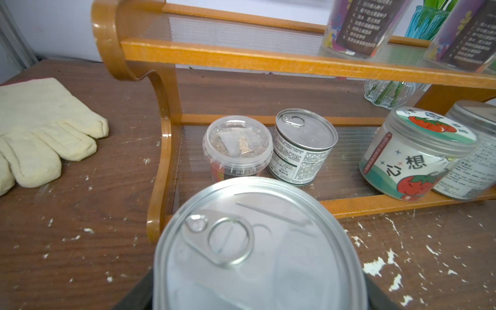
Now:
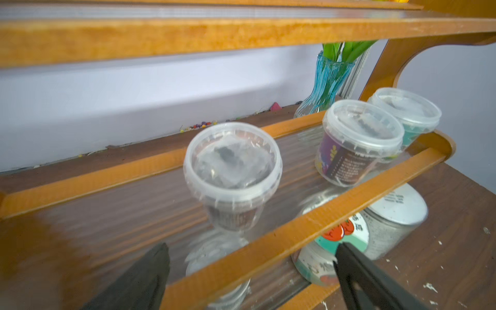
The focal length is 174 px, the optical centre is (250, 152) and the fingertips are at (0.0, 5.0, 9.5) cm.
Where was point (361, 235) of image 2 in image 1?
[466, 135]
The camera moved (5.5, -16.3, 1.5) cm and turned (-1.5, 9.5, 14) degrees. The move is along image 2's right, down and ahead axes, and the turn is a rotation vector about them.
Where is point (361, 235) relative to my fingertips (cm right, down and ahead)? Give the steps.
Same point in image 1: (466, 135)
Lens distortion: small
Corrected for the turn = (466, 135) rotated by (1.5, -9.5, -14) degrees = (397, 93)
Shift in y = 93 - 235 = -142 px
Pixels from centre = 93 - 152 = -59 px
Depth = (focal length * move down - pixels from centre * move ahead) / shift = (174 * (-16.3) - (-59) * 1.5) / (-142) = (-2836.2 - (-88.5)) / (-142) = -2747.7 / (-142) = 19.3 cm
Right of the camera: about 12.3 cm
Down from the camera: about 8.6 cm
From the fingertips = (right, down, depth) - fingertips = (12.3, 8.6, 19.3) - (0.0, 5.0, 9.5) = (12.3, 3.6, 9.8) cm
Between the fingers? no
